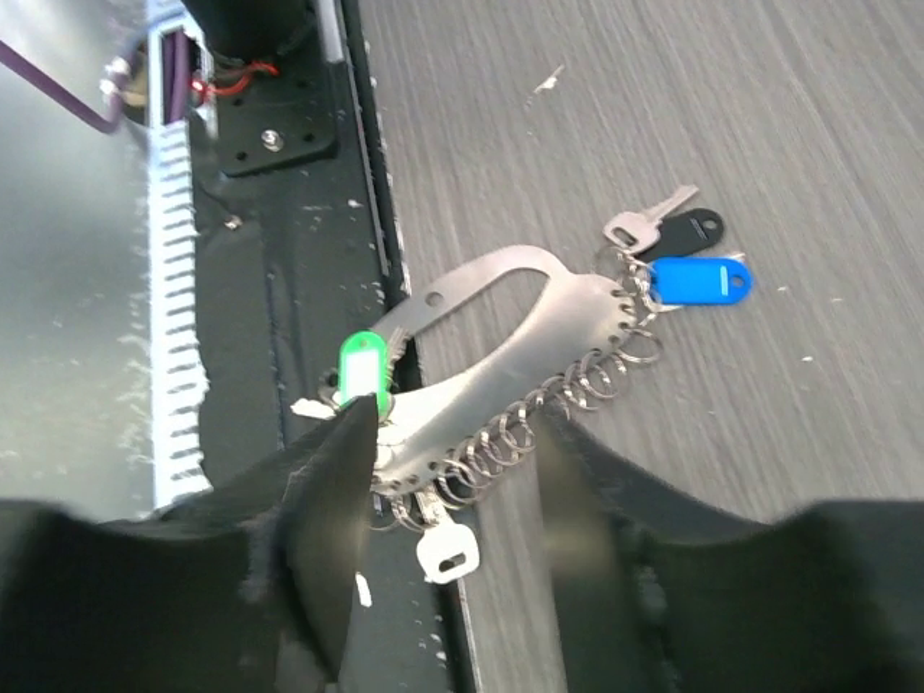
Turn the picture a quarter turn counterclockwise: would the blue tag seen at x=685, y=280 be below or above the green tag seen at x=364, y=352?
Above.
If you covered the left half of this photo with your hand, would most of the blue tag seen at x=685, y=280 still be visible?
Yes.
